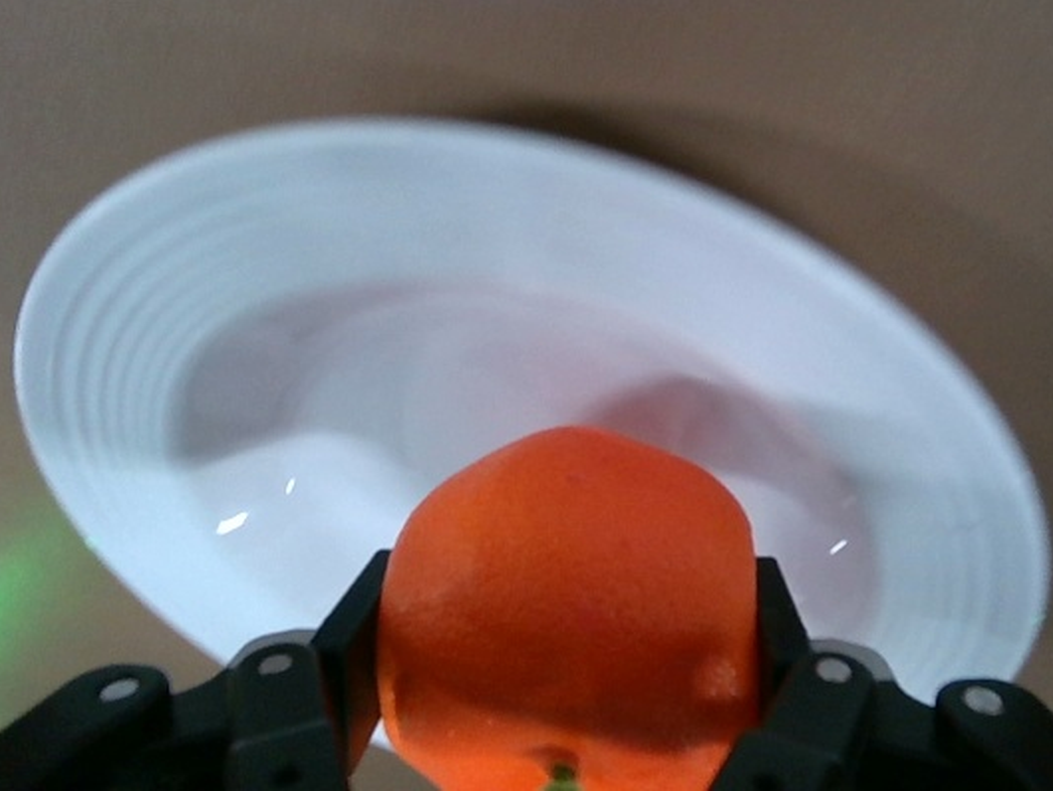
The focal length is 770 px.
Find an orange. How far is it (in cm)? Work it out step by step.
Location: (567, 603)
Opposite edges: (382, 609), (755, 609)
Apparent size = 755 - 382 = 373 px
True size ≈ 6.1 cm
Distance from the camera = focal length × true size / apparent size = 770 × 6.1 / 373 = 12.6 cm
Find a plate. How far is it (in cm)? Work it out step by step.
Location: (306, 315)
Opposite edges: (16, 374), (1006, 427)
Apparent size = √((1006 - 16)² + (427 - 374)²) = 991 px
True size ≈ 18.6 cm
Distance from the camera = focal length × true size / apparent size = 770 × 18.6 / 991 = 14.5 cm
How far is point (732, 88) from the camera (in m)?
0.13
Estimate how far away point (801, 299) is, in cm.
12.1
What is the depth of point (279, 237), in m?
0.13
